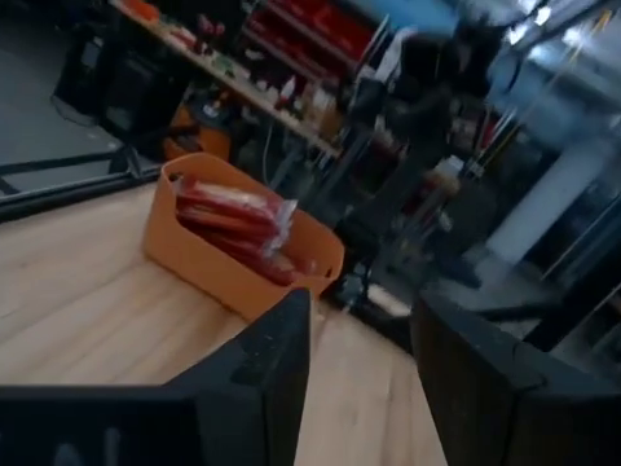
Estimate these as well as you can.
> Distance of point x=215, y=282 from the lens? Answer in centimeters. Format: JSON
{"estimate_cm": 56.4}
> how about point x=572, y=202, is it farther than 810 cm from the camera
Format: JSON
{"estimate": false}
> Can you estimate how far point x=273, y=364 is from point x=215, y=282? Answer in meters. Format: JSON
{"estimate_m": 0.514}
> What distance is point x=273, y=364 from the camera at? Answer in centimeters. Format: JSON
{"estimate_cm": 6.6}
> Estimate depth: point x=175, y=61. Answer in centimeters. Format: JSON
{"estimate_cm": 291.8}
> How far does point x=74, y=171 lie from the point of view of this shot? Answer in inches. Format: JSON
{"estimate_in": 89.9}
